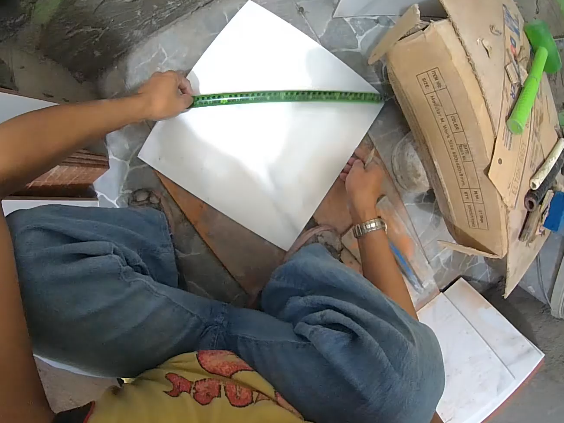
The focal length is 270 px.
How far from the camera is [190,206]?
0.540 meters

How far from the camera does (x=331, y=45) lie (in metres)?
0.487

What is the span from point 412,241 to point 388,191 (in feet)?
0.494

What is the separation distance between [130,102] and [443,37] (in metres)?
0.433

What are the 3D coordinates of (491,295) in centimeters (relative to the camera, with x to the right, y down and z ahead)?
(82.5, 35.2, 77.7)

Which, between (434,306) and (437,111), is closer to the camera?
(437,111)

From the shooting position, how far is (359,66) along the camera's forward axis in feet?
1.656

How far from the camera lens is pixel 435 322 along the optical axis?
61.5cm

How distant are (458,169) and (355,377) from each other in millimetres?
356

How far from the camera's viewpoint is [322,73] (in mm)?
482

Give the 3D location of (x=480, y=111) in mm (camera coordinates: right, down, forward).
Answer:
(289, -139, 287)

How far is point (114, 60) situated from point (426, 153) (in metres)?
0.656

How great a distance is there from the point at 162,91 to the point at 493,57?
0.528 metres

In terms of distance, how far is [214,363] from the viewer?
0.904 ft

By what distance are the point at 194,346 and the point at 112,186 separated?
1.254 ft

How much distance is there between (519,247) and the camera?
361 mm

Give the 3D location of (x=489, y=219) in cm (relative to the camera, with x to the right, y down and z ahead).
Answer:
(35.2, 2.1, 35.4)

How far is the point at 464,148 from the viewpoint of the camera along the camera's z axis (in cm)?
33.1

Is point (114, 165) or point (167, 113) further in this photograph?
point (114, 165)

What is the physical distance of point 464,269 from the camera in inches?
27.18

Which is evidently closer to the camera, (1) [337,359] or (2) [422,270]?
(1) [337,359]

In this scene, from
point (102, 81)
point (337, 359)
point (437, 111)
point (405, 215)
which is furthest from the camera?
point (405, 215)

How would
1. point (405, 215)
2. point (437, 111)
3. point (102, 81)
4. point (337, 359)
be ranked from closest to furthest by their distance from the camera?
point (337, 359), point (437, 111), point (102, 81), point (405, 215)
